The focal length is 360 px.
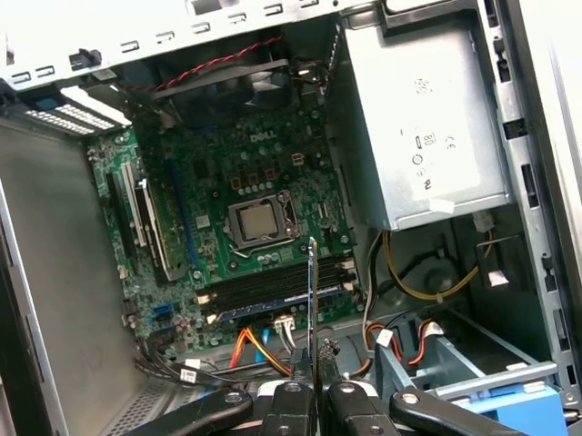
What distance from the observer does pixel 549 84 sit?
21.1 cm

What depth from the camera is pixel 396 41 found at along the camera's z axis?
225 millimetres

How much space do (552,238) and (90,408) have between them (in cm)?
36.0

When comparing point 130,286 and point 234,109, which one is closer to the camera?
point 234,109

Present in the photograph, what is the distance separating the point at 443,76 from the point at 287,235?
204 mm

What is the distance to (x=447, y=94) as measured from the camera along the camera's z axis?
225 mm

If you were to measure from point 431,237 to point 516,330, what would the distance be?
131mm

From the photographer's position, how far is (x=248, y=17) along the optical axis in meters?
0.21

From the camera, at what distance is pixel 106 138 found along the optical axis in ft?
1.23

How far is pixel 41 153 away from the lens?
1.015 ft

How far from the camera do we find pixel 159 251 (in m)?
0.30

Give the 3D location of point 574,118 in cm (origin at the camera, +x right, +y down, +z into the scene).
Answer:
(17.2, -6.3, 21.5)

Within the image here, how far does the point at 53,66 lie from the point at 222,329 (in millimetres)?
270

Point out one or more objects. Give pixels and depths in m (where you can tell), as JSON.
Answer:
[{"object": "ram", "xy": [311, 291]}, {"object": "long slot rails", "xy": [265, 284], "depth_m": 0.369}]

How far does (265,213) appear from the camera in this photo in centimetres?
36.7

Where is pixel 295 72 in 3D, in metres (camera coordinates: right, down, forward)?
(0.005, -0.137, 0.327)

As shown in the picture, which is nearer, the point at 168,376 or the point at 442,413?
the point at 442,413

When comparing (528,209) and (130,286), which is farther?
(130,286)
